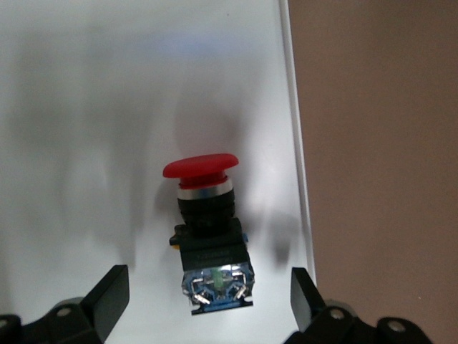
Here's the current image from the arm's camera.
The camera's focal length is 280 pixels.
Give the button's location relative to the fingertip point as (x, y, z) in mm; axes follow the camera with x forward, y right, z up. -> -21, -1, 31
